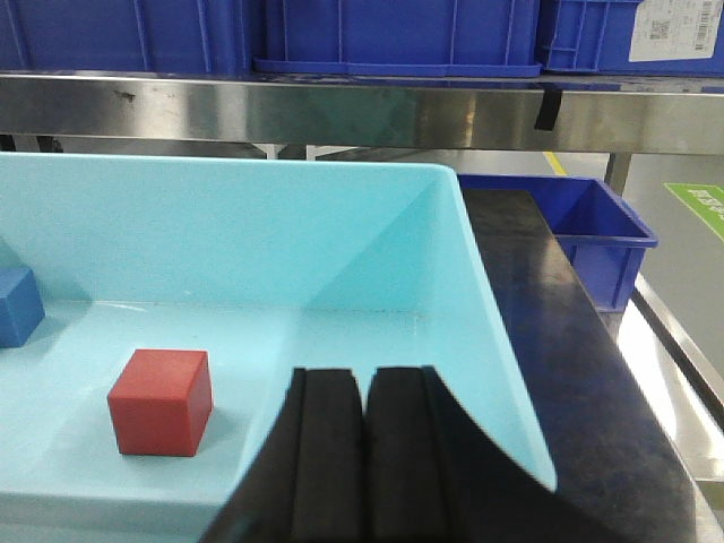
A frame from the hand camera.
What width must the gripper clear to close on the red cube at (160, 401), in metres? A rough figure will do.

The estimated width of the red cube at (160, 401) is 0.05 m.

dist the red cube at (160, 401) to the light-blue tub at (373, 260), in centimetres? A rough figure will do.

Measured in 3D, the distance from the red cube at (160, 401) to the light-blue tub at (373, 260) is 16 cm.

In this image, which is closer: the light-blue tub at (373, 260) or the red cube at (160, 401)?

When the light-blue tub at (373, 260) and the red cube at (160, 401) are compared by distance to the camera, the closer is the red cube.

